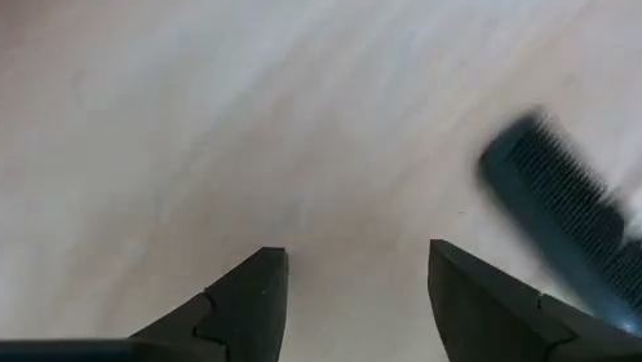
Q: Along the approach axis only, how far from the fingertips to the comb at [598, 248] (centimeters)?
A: 2.0
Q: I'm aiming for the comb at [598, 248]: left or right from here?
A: right
